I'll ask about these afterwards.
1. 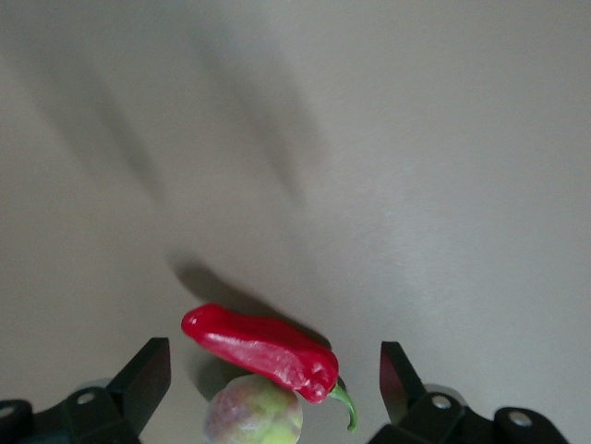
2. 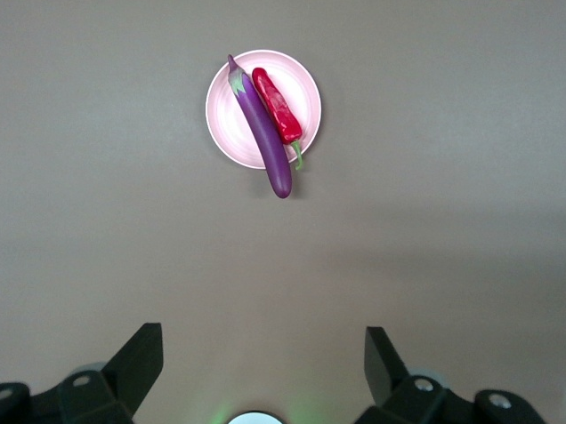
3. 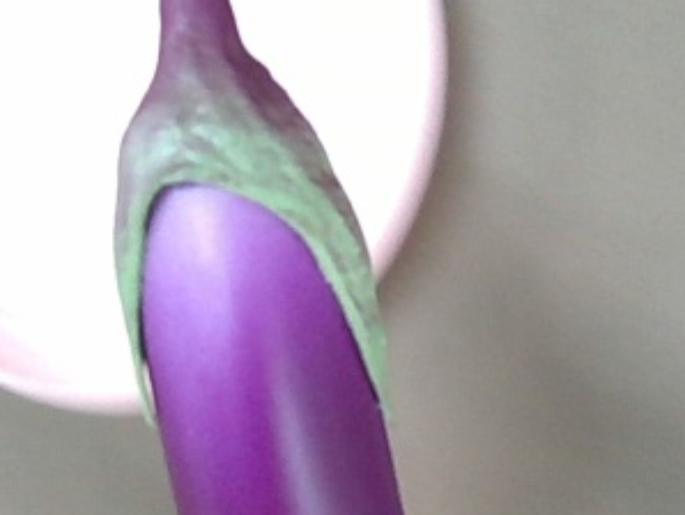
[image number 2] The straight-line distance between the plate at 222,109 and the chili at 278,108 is 0.11 metres.
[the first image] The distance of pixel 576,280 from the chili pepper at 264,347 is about 0.25 metres.
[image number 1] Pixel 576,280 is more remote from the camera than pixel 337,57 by 0.06 metres.
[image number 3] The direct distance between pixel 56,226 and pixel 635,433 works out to 0.19 metres.
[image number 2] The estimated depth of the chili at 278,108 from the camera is 0.57 metres.
